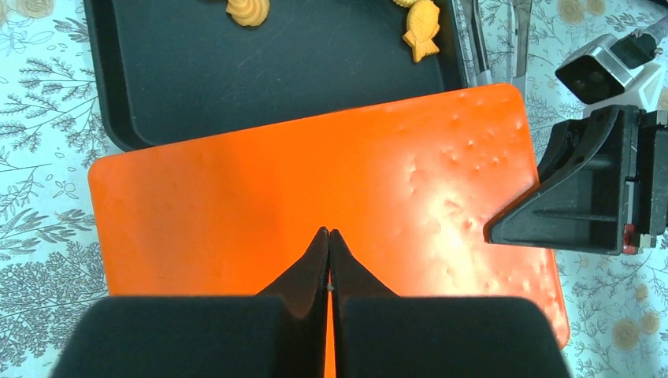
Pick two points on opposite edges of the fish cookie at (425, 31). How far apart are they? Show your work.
Real size ≈ 3.4 cm
Edge pixels: (406, 31), (437, 31)
Size in the image = 437 − 406 = 31 px
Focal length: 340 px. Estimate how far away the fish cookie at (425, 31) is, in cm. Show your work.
Depth = focal length × real size / size in the image = 340 × 3.4 / 31 = 37.3 cm
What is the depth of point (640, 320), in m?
0.414
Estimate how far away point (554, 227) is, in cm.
22.9
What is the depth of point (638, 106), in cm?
22.0
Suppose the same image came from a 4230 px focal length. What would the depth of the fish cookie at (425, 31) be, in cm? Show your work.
Depth = focal length × real size / size in the image = 4230 × 3.4 / 31 = 463.9 cm
